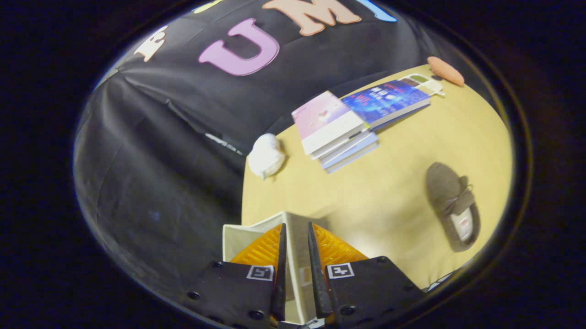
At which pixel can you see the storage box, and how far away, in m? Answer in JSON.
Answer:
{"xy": [238, 237], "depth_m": 0.297}

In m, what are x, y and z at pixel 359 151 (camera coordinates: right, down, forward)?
(0.163, -0.057, 0.370)

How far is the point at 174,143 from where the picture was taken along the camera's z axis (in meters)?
0.517

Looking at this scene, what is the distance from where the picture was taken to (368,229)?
28.1 cm

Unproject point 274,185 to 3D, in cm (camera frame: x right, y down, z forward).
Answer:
(-8.4, 6.2, 53.1)

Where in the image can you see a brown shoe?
[453, 207]

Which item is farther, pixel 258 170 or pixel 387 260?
pixel 258 170

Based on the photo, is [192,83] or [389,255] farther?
[192,83]

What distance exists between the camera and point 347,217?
0.325m

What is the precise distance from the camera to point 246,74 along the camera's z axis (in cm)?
50.7

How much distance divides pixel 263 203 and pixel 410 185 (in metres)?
0.465

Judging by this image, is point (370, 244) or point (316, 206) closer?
point (370, 244)

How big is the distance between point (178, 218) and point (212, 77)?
0.711 meters

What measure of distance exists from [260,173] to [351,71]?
26.93 inches

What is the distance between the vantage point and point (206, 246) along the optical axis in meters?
0.461

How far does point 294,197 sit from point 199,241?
0.459 metres

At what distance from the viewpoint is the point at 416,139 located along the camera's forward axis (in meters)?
0.295

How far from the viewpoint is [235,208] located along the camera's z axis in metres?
0.677

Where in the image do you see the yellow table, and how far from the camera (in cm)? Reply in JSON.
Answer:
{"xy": [393, 183], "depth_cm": 29.4}

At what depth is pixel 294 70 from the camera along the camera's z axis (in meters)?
0.526
